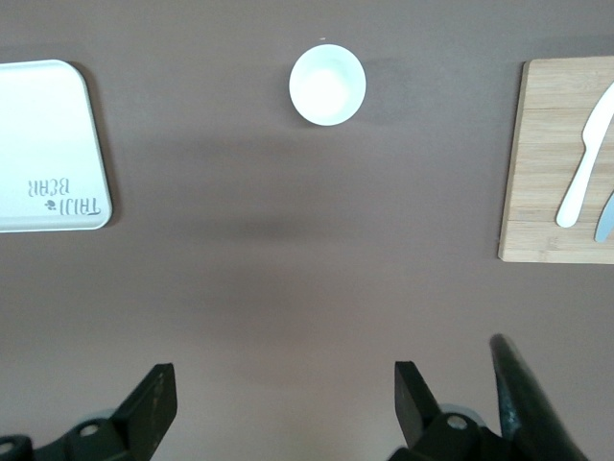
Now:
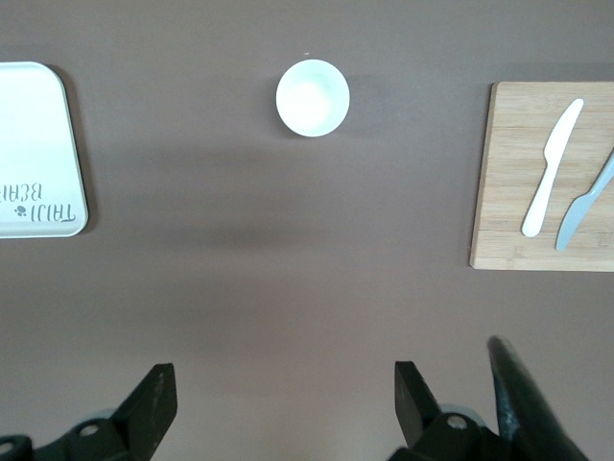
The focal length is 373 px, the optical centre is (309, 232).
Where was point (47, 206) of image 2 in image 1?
[74, 200]
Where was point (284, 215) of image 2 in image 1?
[302, 206]
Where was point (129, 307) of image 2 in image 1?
[154, 298]
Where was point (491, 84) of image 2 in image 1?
[523, 63]
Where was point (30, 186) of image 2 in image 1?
[58, 181]
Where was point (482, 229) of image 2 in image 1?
[511, 219]
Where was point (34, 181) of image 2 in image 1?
[61, 176]
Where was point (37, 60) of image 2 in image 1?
[60, 58]
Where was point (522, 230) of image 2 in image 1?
[556, 221]
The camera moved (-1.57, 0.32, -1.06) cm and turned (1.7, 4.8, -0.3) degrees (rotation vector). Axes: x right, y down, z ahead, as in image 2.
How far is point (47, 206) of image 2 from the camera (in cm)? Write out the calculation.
Same point in image 1: (74, 200)
Lens distortion: small
With the camera's turn undone = (74, 200) rotated by (-1.7, -4.8, 0.3) degrees = (29, 208)
Parallax in x = 29 - 47 = -18 px
Pixels from centre = 29 - 309 = -280 px
Depth = (focal length · move right - pixels from centre · move ahead) / parallax = (373 · (-1.57) - (-280) · (-1.06)) / (-18) = (-585.61 - 296.8) / (-18) = -882.41 / (-18) = 49.0 cm
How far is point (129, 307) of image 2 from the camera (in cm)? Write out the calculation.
Same point in image 1: (154, 298)
Lens distortion: small
With the camera's turn undone = (154, 298) rotated by (-1.7, -4.8, 0.3) degrees = (114, 311)
Parallax in x = 114 - 129 = -15 px
Pixels from centre = 114 - 309 = -195 px
Depth = (focal length · move right - pixels from centre · move ahead) / parallax = (373 · (-1.57) - (-195) · (-1.06)) / (-15) = (-585.61 - 206.7) / (-15) = -792.31 / (-15) = 52.8 cm
